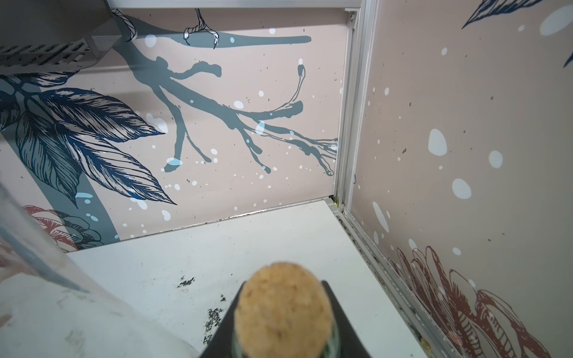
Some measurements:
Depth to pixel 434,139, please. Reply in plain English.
The distance between the lens and pixel 434,139 is 10.7 in.
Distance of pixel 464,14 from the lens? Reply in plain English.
In camera coordinates, pixel 464,14 has a depth of 8.4 in.
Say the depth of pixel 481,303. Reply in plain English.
The z-distance from the camera to pixel 481,303 is 9.9 in.
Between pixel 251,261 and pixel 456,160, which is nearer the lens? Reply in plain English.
In the comparison between pixel 456,160 and pixel 251,261, the closer to the camera is pixel 456,160.
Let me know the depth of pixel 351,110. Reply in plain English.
From the lens, pixel 351,110 is about 17.6 in away.
